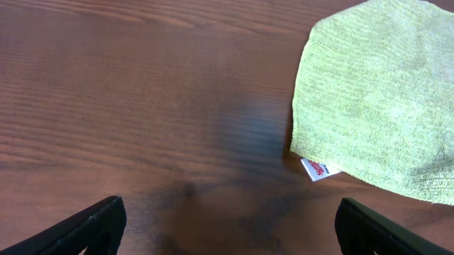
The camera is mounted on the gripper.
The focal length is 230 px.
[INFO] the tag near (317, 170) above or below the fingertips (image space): Above.
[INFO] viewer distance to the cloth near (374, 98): 243 mm.
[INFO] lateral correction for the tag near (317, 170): Right.
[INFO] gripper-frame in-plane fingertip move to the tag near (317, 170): 77 mm to the right and 48 mm down.
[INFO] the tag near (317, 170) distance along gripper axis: 91 mm.
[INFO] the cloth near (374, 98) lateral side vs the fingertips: Right.
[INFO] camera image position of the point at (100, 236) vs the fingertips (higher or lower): Lower.
